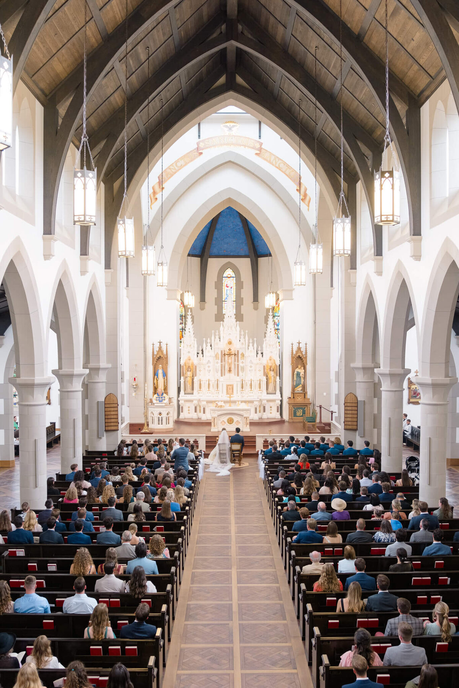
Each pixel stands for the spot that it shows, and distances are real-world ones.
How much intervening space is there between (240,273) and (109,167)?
17.4 m

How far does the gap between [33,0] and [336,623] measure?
9602 millimetres

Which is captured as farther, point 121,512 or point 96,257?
point 96,257

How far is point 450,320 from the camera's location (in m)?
12.6

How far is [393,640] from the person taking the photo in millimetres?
6078

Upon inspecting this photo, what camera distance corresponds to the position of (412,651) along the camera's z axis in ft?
18.2

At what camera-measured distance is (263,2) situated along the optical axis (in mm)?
14445

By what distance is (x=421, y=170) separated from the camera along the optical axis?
12891 mm

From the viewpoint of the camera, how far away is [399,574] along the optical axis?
7.83 m

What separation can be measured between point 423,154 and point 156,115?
8804 mm

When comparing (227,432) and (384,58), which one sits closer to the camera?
(384,58)

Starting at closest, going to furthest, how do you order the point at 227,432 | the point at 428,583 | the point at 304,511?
the point at 428,583 < the point at 304,511 < the point at 227,432

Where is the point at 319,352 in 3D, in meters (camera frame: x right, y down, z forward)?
(3.82, 0.37, 26.80)

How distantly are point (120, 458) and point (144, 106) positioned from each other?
9.01 meters

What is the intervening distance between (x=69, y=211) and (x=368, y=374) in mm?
9904

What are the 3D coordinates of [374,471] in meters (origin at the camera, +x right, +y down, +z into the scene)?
(3.24, 2.84, 14.09)

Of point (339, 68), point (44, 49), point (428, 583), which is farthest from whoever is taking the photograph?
point (339, 68)

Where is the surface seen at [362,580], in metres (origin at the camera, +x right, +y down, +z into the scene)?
(1.55, 2.76, 7.34)

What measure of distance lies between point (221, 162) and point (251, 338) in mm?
11009

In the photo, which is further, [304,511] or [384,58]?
[384,58]

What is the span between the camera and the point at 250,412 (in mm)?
26625

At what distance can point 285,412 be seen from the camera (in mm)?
28172

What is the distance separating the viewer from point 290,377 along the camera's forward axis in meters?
27.6
